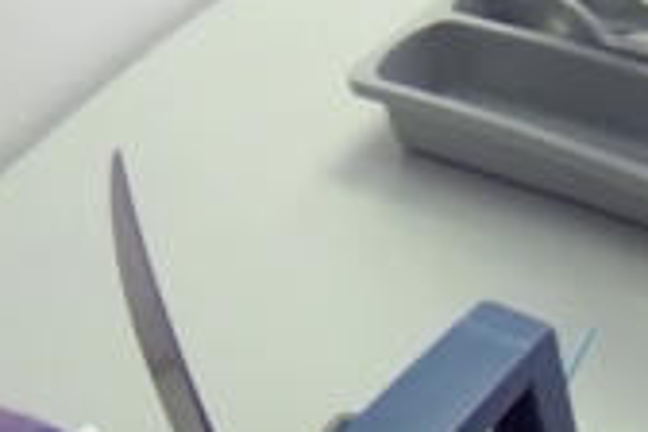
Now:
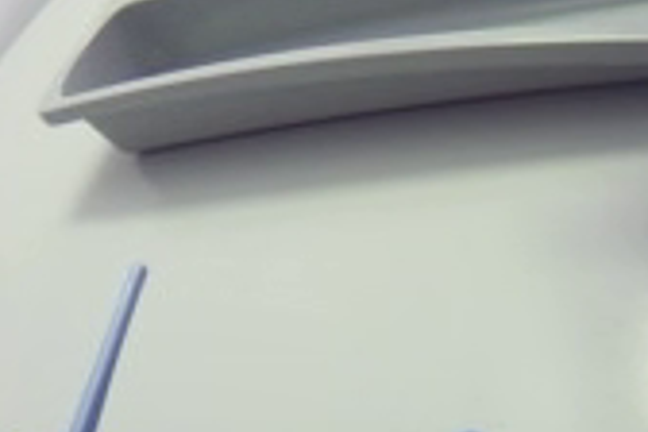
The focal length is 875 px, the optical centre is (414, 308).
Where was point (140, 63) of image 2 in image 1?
[434, 71]
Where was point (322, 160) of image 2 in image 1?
[583, 241]
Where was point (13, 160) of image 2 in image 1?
[262, 88]
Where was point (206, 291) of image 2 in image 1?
[457, 305]
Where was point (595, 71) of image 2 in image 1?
out of view
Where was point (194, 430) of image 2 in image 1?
hidden
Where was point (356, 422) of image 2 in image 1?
out of view
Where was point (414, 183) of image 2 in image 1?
out of view
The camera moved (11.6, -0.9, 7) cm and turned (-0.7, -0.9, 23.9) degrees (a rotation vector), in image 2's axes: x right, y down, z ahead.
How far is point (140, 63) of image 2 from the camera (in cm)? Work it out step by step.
In image 1: (434, 71)
Lens distortion: too large to triangulate
Depth by eye ≈ 48.3 cm
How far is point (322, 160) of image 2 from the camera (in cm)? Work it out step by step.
In image 1: (583, 241)
Lens distortion: small
With the camera's turn undone = (583, 241) rotated by (0.7, 0.9, -23.9) degrees = (553, 164)
Disparity in x = 553 − 322 = 231 px
Pixels from centre = 553 − 414 = 139 px
Depth = (focal length × move right − pixels from centre × move ahead) ÷ disparity = (875 × 11.6 − 139 × 7) ÷ 231 = (10150 − 973) ÷ 231 = 9177 ÷ 231 = 39.7 cm
